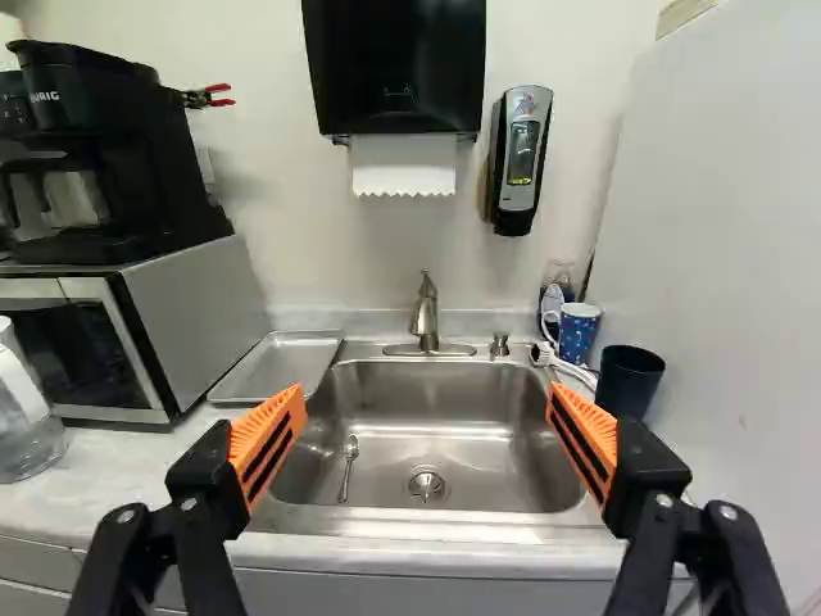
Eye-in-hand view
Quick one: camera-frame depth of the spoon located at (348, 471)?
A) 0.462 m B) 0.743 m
B
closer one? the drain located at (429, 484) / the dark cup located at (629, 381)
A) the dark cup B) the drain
A
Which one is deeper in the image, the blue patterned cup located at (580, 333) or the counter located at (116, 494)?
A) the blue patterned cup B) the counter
A
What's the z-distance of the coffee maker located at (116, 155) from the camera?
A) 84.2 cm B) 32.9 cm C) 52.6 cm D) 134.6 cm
C
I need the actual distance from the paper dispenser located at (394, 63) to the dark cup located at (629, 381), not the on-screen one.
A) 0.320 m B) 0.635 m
B
